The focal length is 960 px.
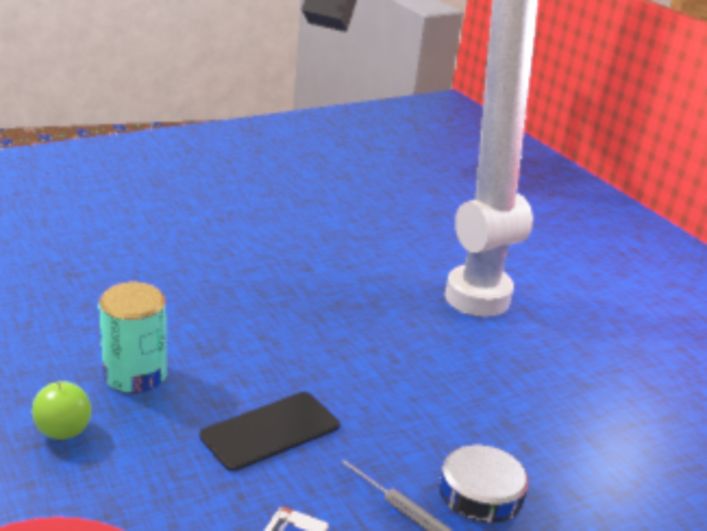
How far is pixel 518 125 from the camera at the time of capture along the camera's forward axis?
1.193m

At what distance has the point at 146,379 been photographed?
1.064 metres

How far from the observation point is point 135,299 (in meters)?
1.043

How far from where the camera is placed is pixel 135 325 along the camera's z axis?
3.350 ft

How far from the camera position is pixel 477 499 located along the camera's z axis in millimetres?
941

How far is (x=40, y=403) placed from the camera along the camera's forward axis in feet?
3.162

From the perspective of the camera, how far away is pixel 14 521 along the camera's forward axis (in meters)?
0.883

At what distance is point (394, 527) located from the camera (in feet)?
3.076

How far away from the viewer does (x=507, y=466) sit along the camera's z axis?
983mm
